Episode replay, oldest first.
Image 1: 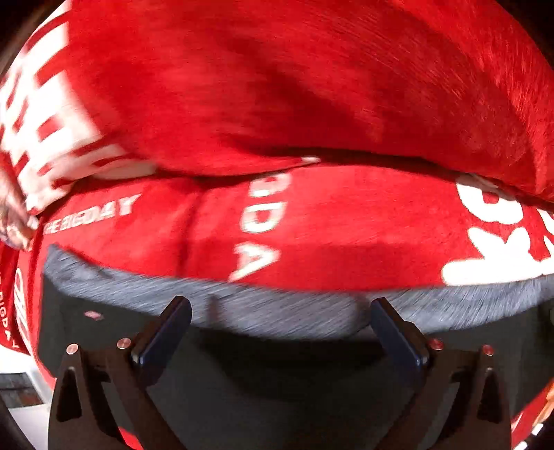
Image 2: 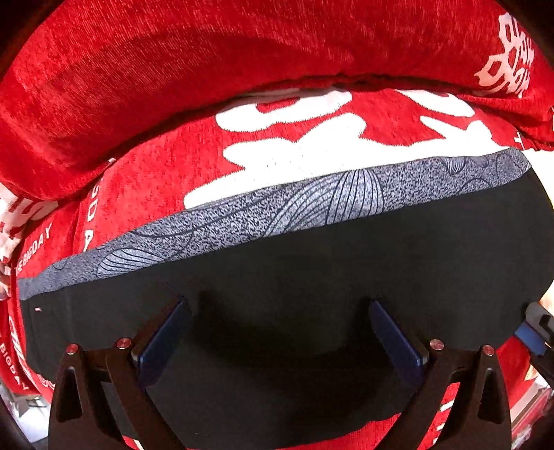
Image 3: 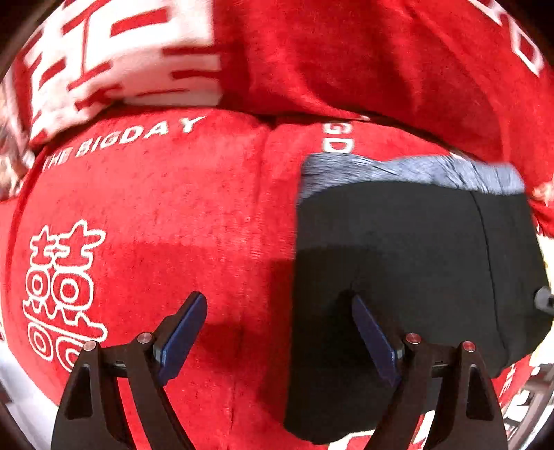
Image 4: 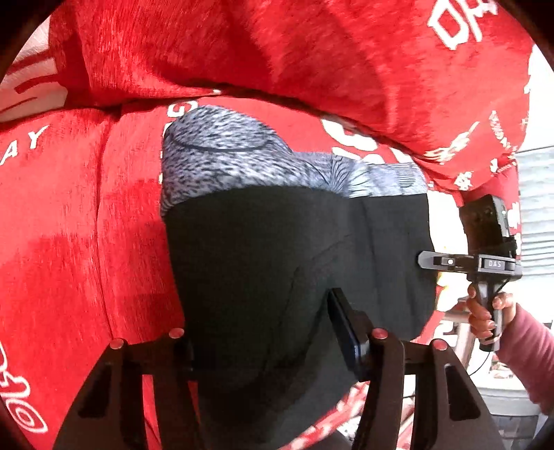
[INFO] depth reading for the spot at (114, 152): 15 centimeters
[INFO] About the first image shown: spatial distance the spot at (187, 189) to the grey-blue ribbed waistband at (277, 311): 17 centimeters
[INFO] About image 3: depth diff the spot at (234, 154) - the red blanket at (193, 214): 3 centimeters
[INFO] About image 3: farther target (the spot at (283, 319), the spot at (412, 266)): the spot at (283, 319)
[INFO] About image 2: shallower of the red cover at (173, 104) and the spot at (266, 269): the spot at (266, 269)
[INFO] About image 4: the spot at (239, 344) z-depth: 9 centimeters
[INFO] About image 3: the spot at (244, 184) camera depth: 21 centimeters
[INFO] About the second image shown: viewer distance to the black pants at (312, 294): 11 centimeters
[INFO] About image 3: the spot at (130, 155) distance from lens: 19 centimeters
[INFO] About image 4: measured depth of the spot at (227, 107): 21 centimeters
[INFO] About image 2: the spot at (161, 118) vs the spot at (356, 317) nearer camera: the spot at (356, 317)
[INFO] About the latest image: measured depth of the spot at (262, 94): 23 centimeters
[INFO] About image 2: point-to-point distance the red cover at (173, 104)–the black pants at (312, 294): 20 centimeters
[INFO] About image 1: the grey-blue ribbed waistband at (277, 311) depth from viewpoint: 14 centimeters
